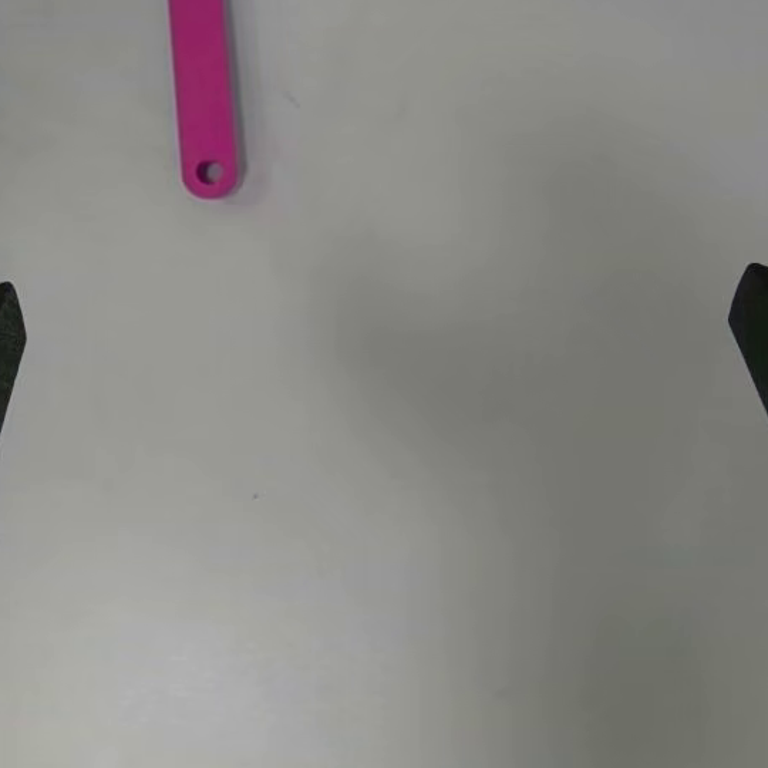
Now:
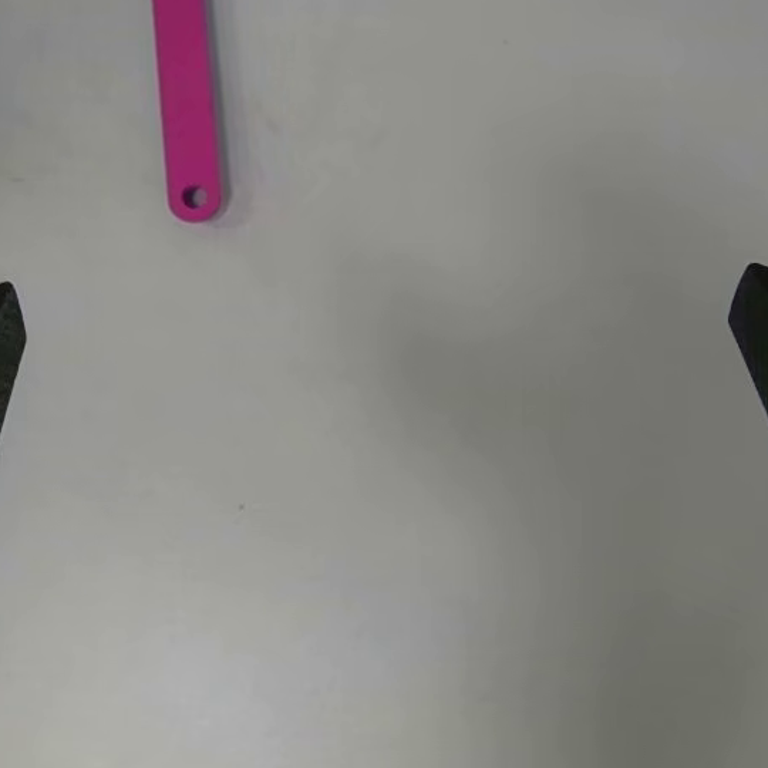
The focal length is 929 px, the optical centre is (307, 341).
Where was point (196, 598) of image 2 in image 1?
[209, 589]
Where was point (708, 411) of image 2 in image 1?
[736, 402]
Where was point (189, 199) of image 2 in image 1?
[203, 174]
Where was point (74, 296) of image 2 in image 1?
[81, 274]
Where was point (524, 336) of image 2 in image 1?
[549, 322]
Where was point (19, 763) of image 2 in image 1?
[23, 759]
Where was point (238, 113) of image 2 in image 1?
[253, 84]
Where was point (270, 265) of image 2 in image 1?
[287, 244]
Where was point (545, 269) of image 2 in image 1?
[571, 253]
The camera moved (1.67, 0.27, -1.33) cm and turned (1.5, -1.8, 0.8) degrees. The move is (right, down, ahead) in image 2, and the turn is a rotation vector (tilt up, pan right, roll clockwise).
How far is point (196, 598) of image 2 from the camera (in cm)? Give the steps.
Same point in image 1: (209, 589)
Lens distortion: small
Without the rotation = (209, 589) rotated by (-1.5, 1.8, -0.8) degrees = (241, 616)
Disparity in x = 241 - 196 = 45 px
Pixels from centre = 241 - 307 = -66 px
Depth = (focal length × move right - pixels from centre × move ahead) / disparity = (929 × 1.67 - (-66) × (-1.33)) / 45 = (1551.43 - 87.78) / 45 = 1463.65 / 45 = 32.5 cm
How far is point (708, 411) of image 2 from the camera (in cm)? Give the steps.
Same point in image 1: (736, 402)
Lens distortion: small
Without the rotation = (736, 402) rotated by (-1.5, 1.8, -0.8) degrees = (774, 421)
Disparity in x = 774 - 708 = 66 px
Pixels from centre = 774 - 307 = 467 px
Depth = (focal length × move right - pixels from centre × move ahead) / disparity = (929 × 1.67 - 467 × (-1.33)) / 66 = (1551.43 - (-621.11)) / 66 = 2172.54 / 66 = 32.9 cm
